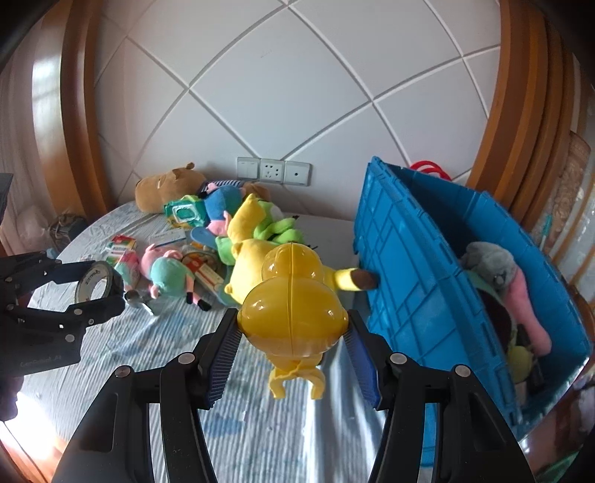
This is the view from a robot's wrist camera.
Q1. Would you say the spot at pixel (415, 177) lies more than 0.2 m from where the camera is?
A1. yep

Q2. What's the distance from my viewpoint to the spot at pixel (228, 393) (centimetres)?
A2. Roughly 35.3 cm.

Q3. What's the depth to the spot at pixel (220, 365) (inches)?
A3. Roughly 3.1 in from the viewpoint.

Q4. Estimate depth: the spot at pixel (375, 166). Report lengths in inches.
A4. It's about 18.1 in away.

